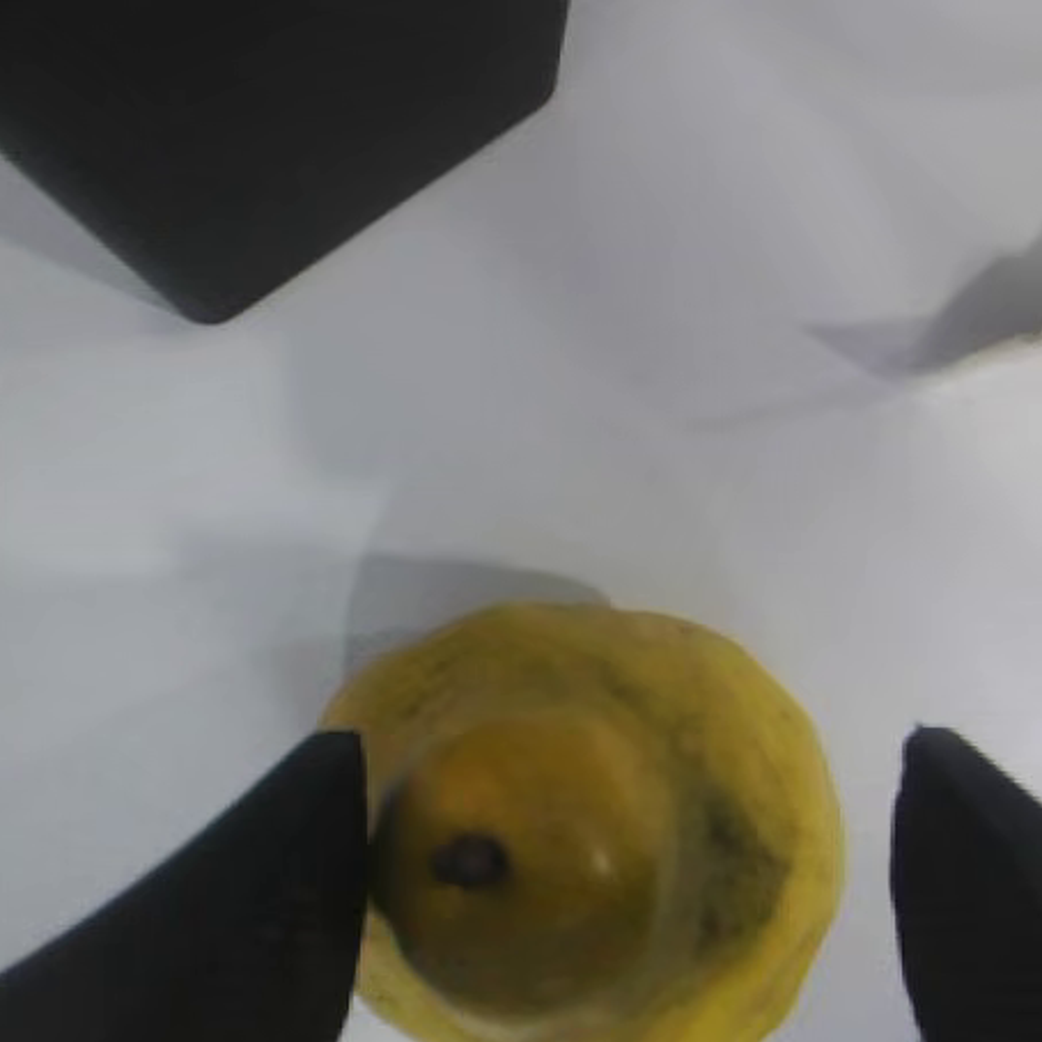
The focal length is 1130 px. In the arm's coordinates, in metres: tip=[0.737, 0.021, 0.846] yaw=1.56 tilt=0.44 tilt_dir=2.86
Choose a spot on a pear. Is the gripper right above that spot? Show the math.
Pear: at (611, 850)
Where the gripper would land: (633, 809)
Gap right in the image ~ -0.004 m
Gap up in the image ~ -0.001 m
Image right, in the arm's axes = (cos(yaw), sin(yaw)) = (cos(1.56), sin(1.56)) = (0.011, 1.000)
Image up, in the arm's axes = (-sin(yaw), cos(yaw)) = (-1.000, 0.011)
Move = gap right * image right + gap up * image up = -0.004 * (0.011, 1.000) + (-0.001) * (-1.000, 0.011) = (0.001, -0.004) m
Goal = tip + move = (0.737, 0.021) + (0.001, -0.004) = (0.738, 0.017) m
Distance to move = sqrt(0.001**2 + (-0.004)**2) = 0.004 m
Lined up (within 0.02 m)? 0.004 < 0.02, so yes
